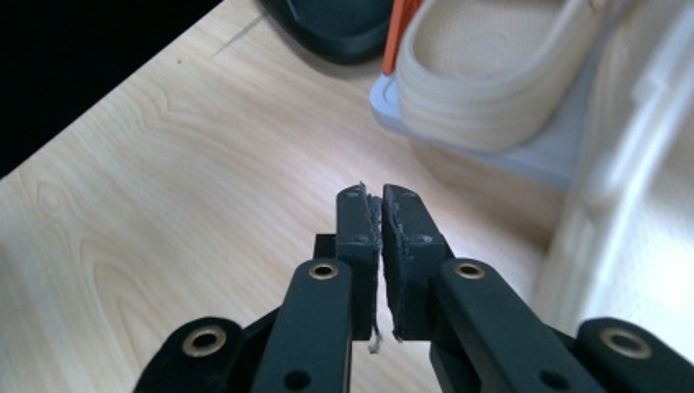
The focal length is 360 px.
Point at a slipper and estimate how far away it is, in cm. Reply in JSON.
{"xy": [493, 53], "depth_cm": 19.2}
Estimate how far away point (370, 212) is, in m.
0.095
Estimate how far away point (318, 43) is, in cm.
27.4
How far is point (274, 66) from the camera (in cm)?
30.7
